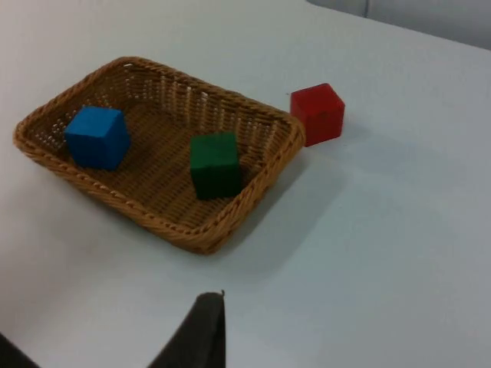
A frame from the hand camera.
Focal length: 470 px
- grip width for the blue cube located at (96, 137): 74 mm
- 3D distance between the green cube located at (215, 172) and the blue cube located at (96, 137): 143 mm
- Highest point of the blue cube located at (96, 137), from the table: 62 mm
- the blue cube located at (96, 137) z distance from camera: 510 mm
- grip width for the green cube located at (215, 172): 48 mm
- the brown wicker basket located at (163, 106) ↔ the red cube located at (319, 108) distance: 200 mm
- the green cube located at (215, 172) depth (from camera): 471 mm
